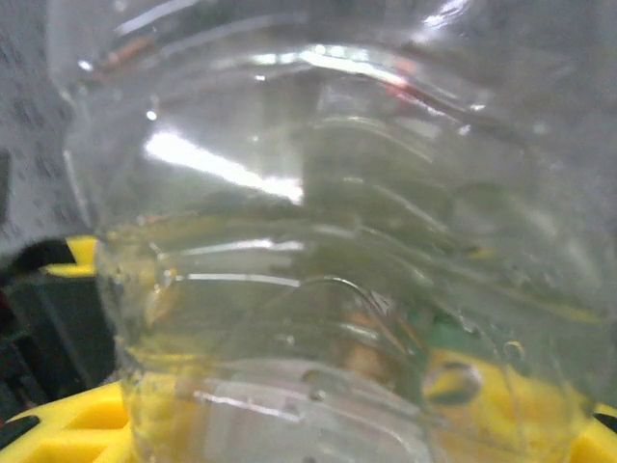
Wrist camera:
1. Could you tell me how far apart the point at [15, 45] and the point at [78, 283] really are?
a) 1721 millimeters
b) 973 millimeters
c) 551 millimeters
c
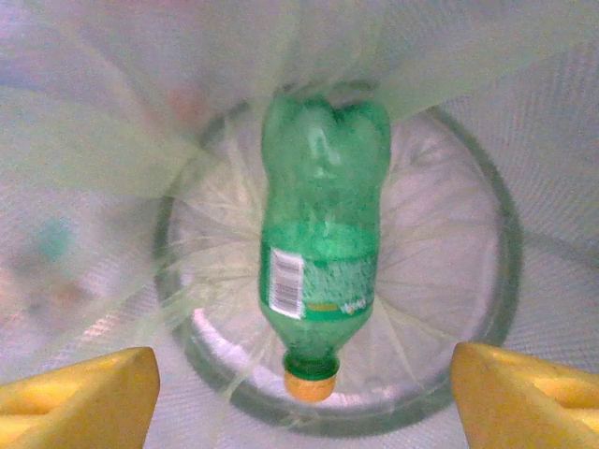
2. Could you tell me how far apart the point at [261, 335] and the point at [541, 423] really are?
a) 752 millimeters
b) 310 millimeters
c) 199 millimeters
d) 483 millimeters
c
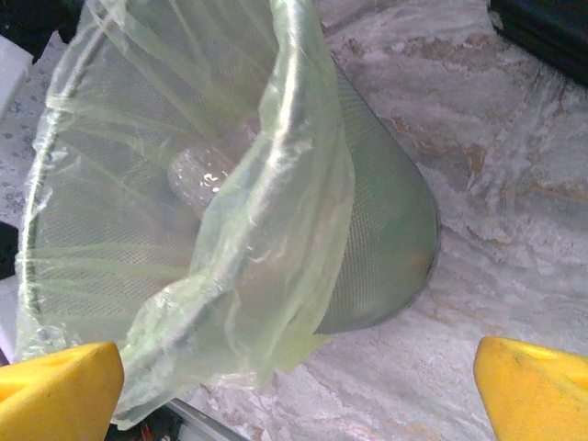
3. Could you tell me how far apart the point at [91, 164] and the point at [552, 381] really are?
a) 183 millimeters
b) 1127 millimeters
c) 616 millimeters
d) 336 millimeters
d
